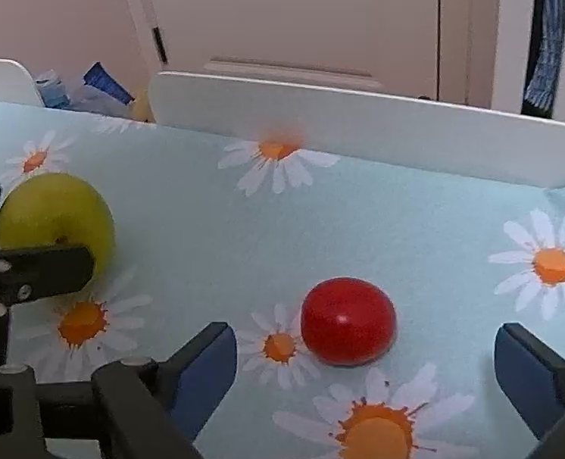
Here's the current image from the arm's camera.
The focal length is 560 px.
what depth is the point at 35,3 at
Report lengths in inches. Close to 44.5 inches.
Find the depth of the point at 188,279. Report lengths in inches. Roughly 9.5 inches from the viewpoint.
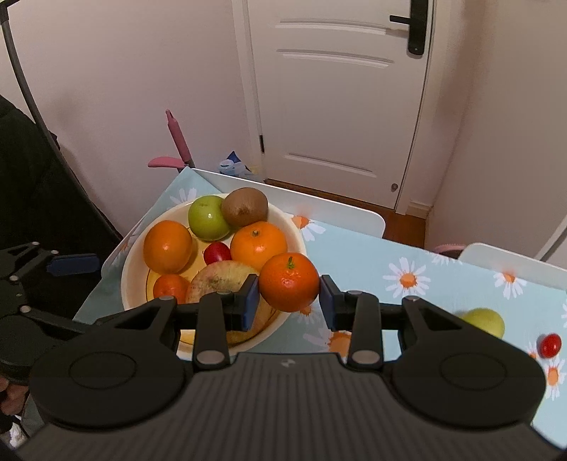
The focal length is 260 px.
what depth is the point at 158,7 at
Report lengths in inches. Close to 22.5 inches.
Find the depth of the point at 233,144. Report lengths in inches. Roughly 50.0 inches from the viewpoint.
